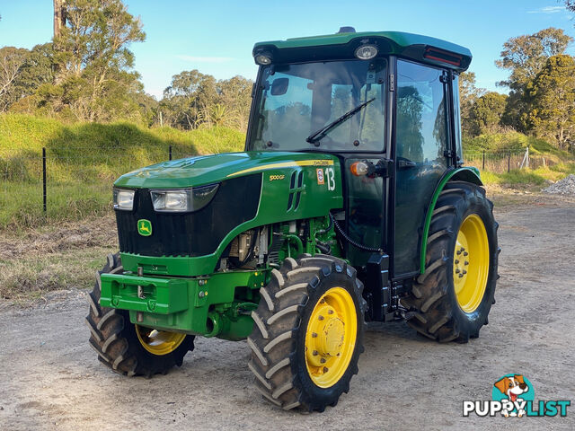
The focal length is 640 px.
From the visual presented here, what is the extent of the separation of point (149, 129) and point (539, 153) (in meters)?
22.6

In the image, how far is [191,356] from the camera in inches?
208

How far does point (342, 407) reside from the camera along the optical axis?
13.7 ft

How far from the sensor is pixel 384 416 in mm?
4012

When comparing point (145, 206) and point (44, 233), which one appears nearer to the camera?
point (145, 206)

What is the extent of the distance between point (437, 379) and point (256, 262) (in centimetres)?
161

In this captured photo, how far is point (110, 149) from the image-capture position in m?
17.5

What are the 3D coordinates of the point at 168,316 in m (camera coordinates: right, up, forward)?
(-0.75, -0.64, 4.08)

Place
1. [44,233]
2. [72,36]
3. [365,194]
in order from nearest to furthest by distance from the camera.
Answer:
[365,194], [44,233], [72,36]

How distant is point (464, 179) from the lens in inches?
243

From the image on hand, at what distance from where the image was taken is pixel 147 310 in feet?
13.1

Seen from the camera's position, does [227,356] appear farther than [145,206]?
Yes

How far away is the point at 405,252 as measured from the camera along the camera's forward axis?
17.1 feet

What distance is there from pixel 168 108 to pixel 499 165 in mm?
22381

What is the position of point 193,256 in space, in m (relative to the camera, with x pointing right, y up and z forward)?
(-0.59, -0.26, 4.02)

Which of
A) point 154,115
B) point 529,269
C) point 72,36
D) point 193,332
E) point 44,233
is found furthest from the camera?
point 154,115

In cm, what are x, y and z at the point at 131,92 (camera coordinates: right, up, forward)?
(-745, 590, 3073)

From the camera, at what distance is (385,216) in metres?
4.96

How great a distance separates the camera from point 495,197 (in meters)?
19.7

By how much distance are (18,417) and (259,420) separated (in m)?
1.49

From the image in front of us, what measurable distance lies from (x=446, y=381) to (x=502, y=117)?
141 feet

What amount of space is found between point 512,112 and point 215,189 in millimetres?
43207
